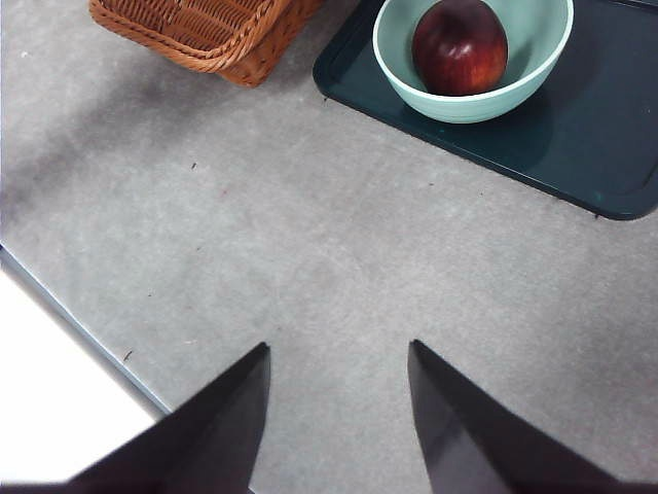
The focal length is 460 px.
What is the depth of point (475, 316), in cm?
28.1
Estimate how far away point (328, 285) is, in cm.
31.4
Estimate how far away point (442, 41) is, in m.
0.289
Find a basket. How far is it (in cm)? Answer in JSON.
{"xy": [207, 31], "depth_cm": 43.2}
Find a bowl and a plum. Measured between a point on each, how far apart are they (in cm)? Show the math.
Bowl: at (396, 57), depth ≈ 32.0 cm
Plum: at (460, 46), depth ≈ 28.5 cm
Difference across the image ≈ 3.5 cm
Depth difference = 32.0 - 28.5 = 3.5 cm
Total distance = √(difference across the image² + depth difference²) = √(3.5² + 3.5²) = 4.9 cm
